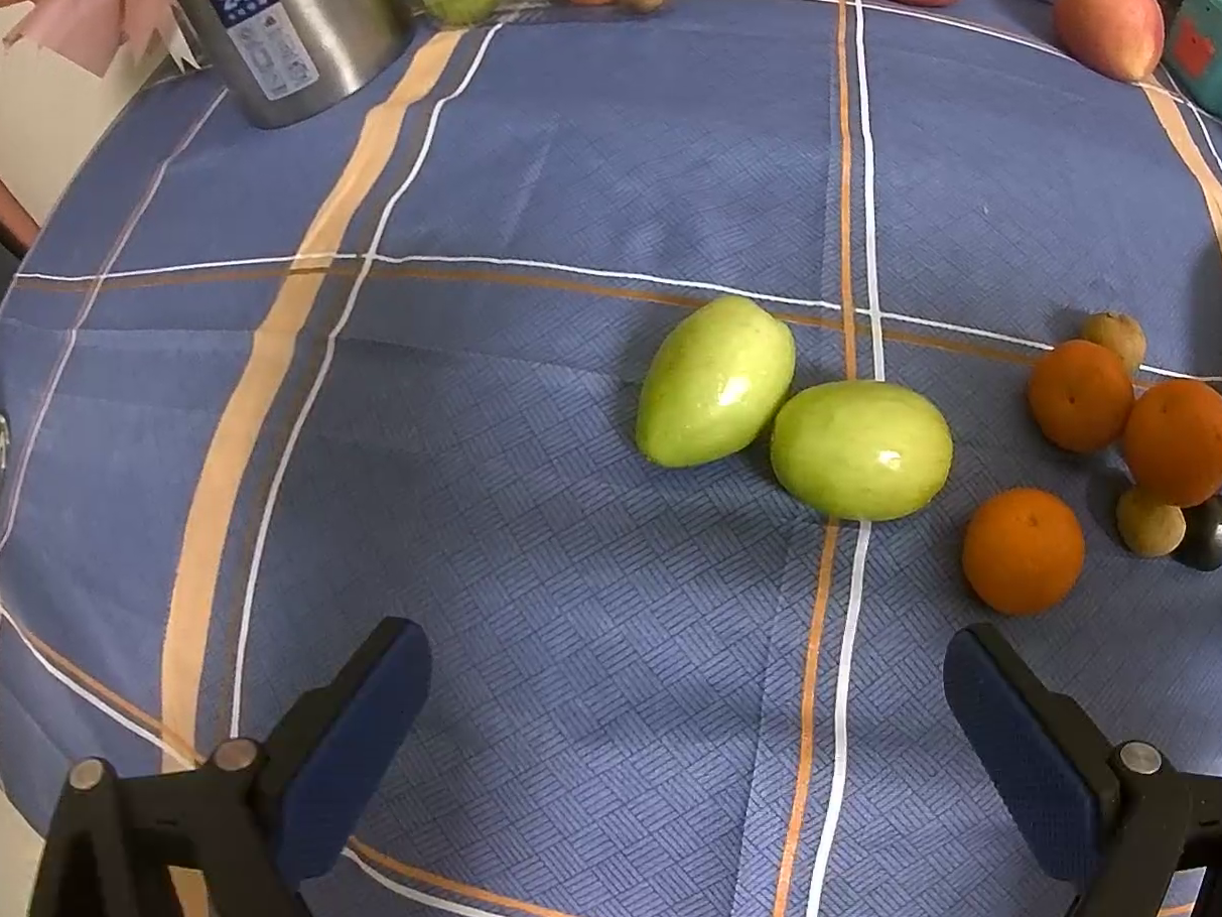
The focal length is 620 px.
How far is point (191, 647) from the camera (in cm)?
17.1
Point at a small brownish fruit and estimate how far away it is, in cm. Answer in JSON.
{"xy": [1149, 525], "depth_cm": 15.8}
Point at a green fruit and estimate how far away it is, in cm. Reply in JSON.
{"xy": [852, 447], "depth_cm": 15.7}
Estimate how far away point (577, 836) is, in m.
0.15
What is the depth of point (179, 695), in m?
0.16
